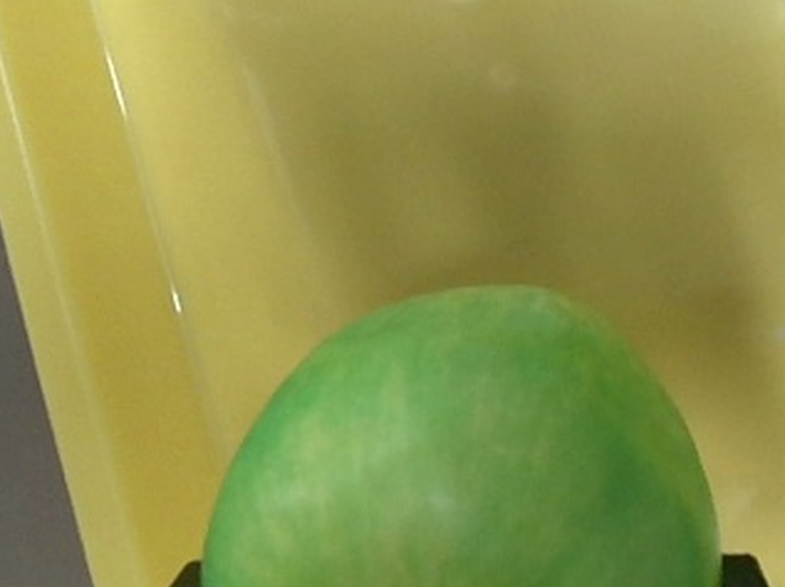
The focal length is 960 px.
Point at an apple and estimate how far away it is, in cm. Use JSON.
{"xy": [461, 551], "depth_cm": 11.4}
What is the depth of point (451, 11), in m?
0.24
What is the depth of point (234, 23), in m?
0.26
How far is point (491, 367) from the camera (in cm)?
12.8
